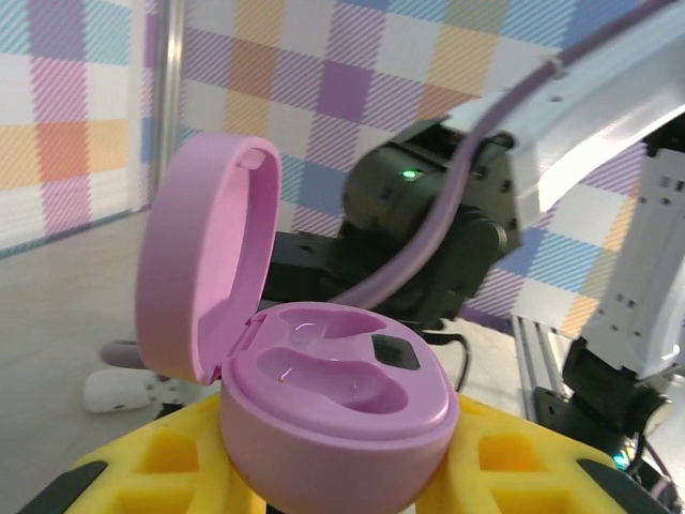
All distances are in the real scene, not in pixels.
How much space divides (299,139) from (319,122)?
0.050 m

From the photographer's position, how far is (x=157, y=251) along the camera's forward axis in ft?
0.197

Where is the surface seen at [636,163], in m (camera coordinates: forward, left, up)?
(0.628, -0.453, 0.144)

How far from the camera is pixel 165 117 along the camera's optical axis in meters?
0.800

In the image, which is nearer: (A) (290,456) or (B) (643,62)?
(A) (290,456)

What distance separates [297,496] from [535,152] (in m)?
0.183

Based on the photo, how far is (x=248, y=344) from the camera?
7.8 centimetres

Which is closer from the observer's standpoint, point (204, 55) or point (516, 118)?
point (516, 118)

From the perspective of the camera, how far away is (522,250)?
0.717 m

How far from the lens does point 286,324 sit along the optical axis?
0.284 ft

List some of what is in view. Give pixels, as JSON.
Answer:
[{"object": "open pink case", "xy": [332, 396]}]

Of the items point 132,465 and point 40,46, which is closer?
point 132,465

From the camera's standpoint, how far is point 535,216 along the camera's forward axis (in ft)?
0.688

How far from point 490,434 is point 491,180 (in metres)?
0.140

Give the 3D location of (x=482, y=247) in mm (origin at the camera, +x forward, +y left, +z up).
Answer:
(181, -63, 5)

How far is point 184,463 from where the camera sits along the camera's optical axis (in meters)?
0.070

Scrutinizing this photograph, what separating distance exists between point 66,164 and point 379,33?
0.539 metres

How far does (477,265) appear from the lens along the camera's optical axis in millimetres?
186
